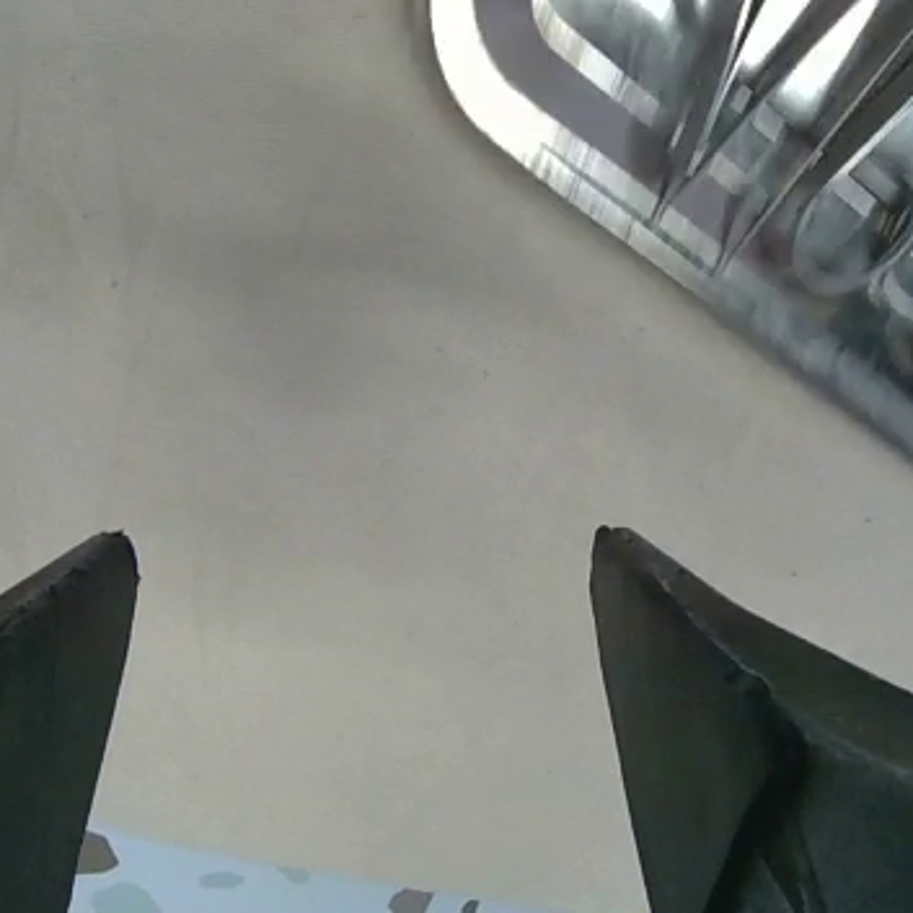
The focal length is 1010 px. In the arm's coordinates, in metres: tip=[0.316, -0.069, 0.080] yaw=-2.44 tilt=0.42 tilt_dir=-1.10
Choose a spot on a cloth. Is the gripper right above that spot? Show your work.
Cloth: pixel (78, 213)
Spot straight below the gripper: (343, 358)
Error right in the image ~ -0.049 m
Error up in the image ~ 0.032 m
Image right, in the arm's axes = (cos(yaw), sin(yaw)) = (cos(-2.44), sin(-2.44)) = (-0.764, -0.645)
Image up, in the arm's axes = (-sin(yaw), cos(yaw)) = (0.645, -0.764)
Move = error right * image right + error up * image up = -0.049 * (-0.764, -0.645) + 0.032 * (0.645, -0.764) = (0.058, 0.007) m
Target = tip + move = (0.316, -0.069) + (0.058, 0.007) = (0.374, -0.062) m
Distance to move = sqrt(0.058**2 + 0.007**2) = 0.058 m
Lined up (within 0.02 m)? 0.058 >= 0.02, so no
